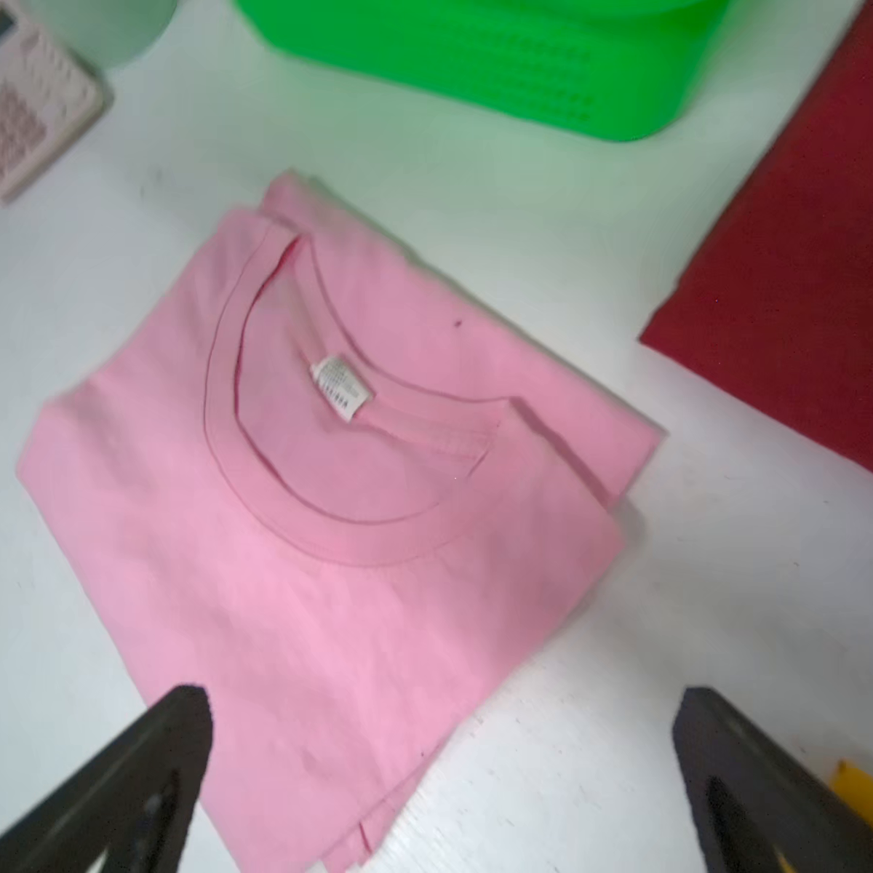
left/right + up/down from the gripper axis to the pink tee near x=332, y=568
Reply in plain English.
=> It's 1.7 inches to the left and 2.3 inches down.
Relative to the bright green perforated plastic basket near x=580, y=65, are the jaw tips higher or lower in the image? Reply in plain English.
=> The jaw tips are lower in the image.
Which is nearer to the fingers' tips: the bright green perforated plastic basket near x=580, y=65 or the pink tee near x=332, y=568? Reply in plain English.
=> The pink tee is the closer one.
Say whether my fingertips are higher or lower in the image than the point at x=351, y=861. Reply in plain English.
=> In the image, the fingertips appear higher than the point at x=351, y=861.
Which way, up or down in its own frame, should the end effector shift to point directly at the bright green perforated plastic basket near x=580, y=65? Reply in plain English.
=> You'd move up.
